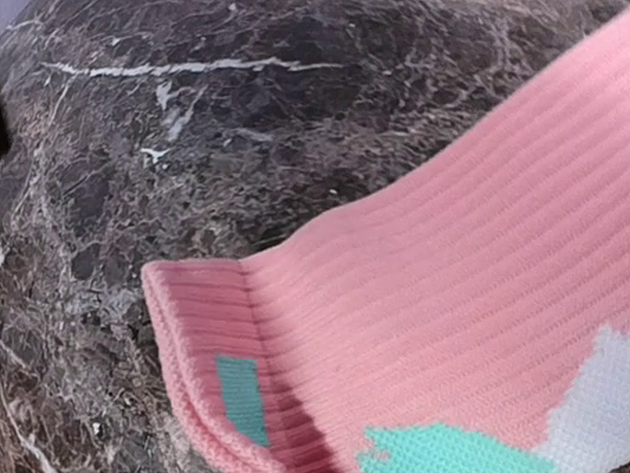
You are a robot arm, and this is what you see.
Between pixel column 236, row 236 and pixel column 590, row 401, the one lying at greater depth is pixel column 236, row 236.
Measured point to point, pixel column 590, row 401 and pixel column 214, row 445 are 0.075 meters apart.
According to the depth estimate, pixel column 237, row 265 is 0.122 meters from the camera.
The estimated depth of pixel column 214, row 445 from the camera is 0.091 meters.
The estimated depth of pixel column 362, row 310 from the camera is 0.103 meters.
